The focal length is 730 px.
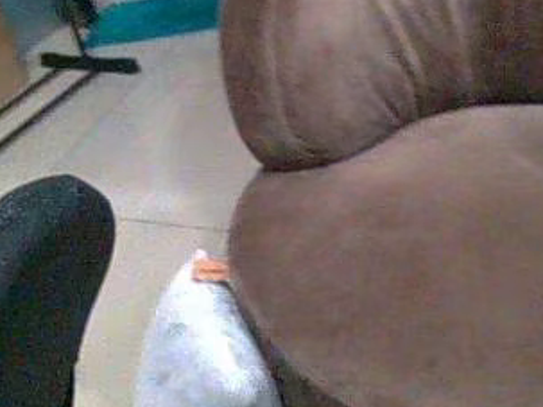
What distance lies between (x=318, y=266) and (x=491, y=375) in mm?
209

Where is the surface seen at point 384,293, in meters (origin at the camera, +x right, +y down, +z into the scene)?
(0.109, 0.085, 0.702)

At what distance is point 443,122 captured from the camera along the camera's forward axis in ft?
3.07

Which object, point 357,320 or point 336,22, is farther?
point 336,22

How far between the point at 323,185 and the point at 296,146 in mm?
60

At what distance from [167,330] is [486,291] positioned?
1.119ft

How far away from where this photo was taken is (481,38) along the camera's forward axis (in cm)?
90.9

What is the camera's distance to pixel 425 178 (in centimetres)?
82.5

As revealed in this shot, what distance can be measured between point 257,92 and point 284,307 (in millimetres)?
258

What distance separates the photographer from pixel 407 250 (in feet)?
2.41

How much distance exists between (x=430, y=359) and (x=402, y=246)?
5.21 inches

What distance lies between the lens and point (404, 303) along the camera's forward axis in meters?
0.69

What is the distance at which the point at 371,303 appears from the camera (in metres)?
0.70

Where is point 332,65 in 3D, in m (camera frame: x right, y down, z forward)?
(0.073, -0.164, 0.859)

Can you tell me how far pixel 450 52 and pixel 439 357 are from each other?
1.426 feet

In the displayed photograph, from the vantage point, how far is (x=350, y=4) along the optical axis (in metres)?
0.85

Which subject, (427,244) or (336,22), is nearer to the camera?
(427,244)

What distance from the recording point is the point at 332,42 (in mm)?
852

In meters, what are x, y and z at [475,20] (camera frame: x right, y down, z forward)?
(0.257, -0.229, 0.899)

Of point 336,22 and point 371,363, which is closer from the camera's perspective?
point 371,363

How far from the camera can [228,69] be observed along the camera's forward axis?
0.86 m
